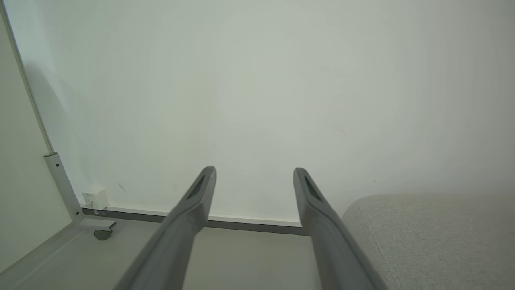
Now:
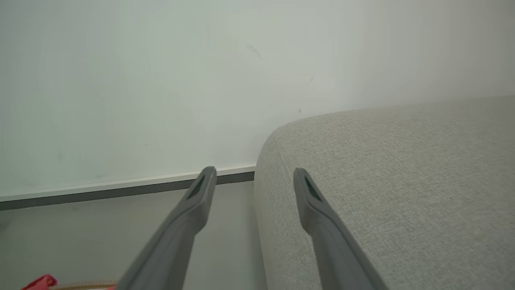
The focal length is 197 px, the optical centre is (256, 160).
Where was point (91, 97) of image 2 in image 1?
[212, 152]
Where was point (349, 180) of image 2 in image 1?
[432, 260]
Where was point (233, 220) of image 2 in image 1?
[302, 271]
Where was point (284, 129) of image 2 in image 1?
[368, 202]
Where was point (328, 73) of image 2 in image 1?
[406, 152]
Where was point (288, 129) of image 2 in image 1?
[372, 203]
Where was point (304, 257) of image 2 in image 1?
out of view
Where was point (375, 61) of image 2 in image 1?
[454, 144]
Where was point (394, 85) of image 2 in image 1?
[475, 167]
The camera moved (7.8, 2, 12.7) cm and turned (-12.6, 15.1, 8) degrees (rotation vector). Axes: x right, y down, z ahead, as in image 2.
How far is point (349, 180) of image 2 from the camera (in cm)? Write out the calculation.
In image 1: (432, 260)
Lens distortion: too large to triangulate
Estimated depth ≈ 21.2 cm
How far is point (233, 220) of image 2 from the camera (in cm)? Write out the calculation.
In image 1: (302, 271)
Lens distortion: small
Without the rotation = (302, 271) rotated by (12.6, -15.1, -8) degrees = (258, 214)
Disparity in x = 258 - 233 = 25 px
Pixels from centre = 258 - 256 = 2 px
Depth = (focal length × move right - pixels from centre × move ahead) / disparity = (197 × 7.8 - 2 × 12.7) / 25 = (1536.6 - 25.4) / 25 = 1511.2 / 25 = 60.4 cm
